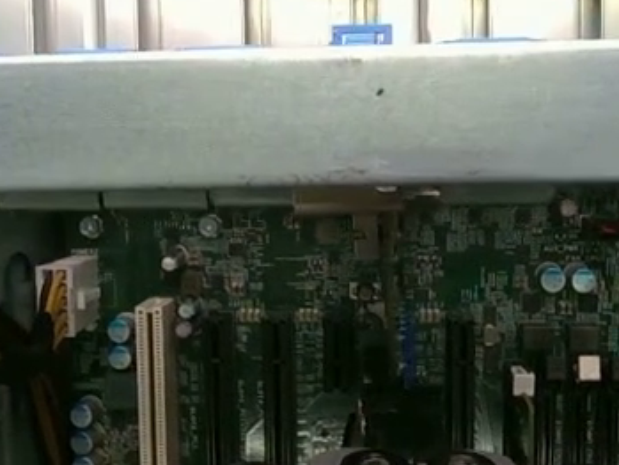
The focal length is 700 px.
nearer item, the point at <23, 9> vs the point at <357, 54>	the point at <357, 54>
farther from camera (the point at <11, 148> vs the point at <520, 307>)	the point at <520, 307>
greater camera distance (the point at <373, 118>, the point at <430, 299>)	the point at <430, 299>
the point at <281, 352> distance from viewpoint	0.234m
